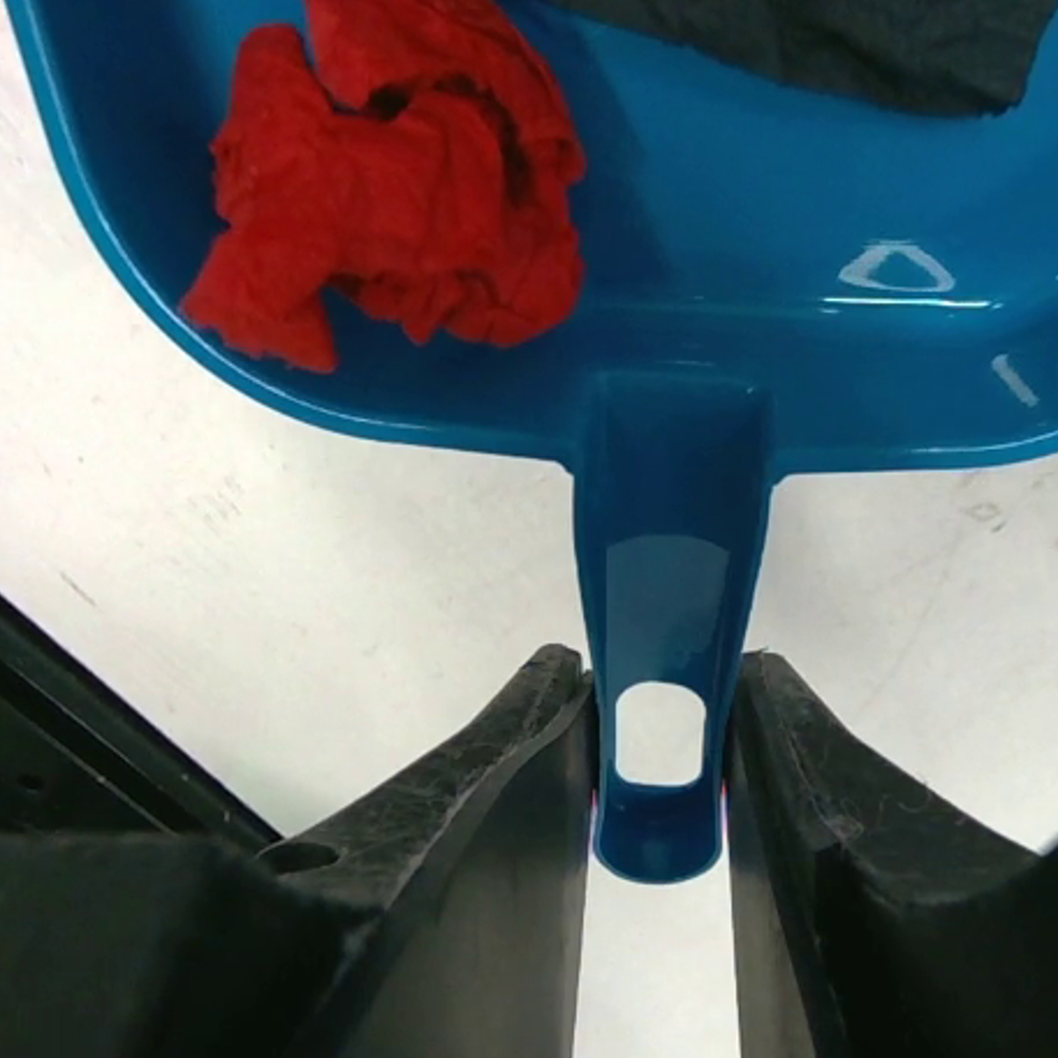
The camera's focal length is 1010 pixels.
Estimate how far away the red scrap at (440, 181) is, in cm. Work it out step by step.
Physical size: about 3.1 cm
Edge pixels: (216, 181), (572, 181)
Apparent size = 572 - 216 = 356 px
Depth = focal length * physical size / apparent size = 1010 * 3.1 / 356 = 8.8 cm
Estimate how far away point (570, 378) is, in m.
0.107
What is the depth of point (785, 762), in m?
0.096
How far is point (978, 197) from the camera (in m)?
0.111
